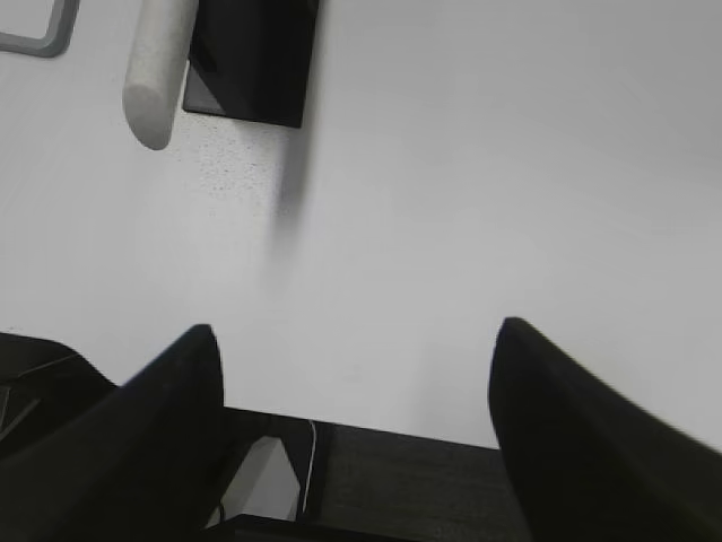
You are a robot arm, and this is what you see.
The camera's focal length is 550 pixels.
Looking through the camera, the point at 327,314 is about 0.359 m away.
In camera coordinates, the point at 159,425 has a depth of 0.089 m.
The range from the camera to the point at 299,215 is 0.363 m.
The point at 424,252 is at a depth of 0.362 m.
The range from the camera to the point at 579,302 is 0.361 m.
